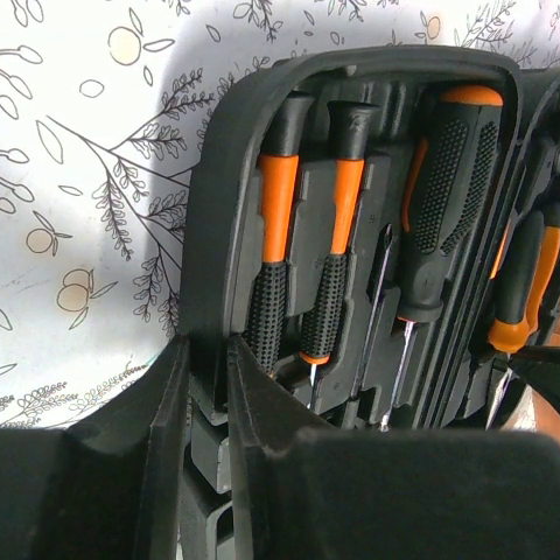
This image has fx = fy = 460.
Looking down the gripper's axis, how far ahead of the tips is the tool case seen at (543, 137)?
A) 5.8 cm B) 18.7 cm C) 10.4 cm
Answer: C
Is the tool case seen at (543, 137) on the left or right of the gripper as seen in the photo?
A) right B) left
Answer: A
